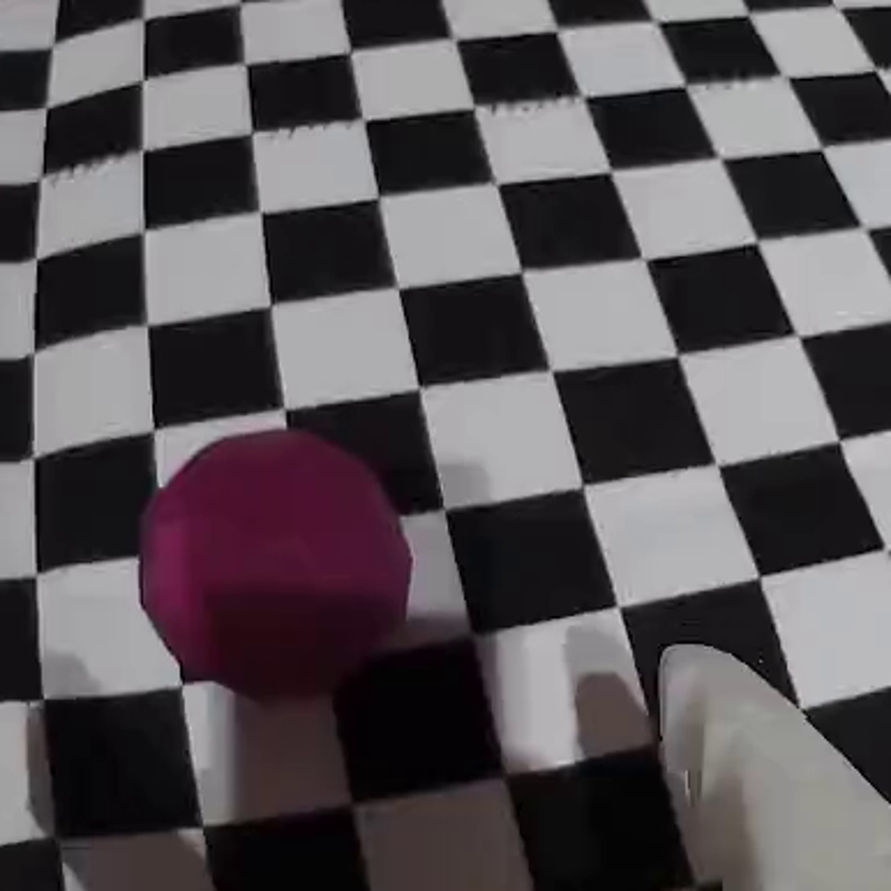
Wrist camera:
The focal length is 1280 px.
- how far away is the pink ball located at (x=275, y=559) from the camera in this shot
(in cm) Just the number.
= 14.3
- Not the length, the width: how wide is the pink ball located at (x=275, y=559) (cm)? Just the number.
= 3.3
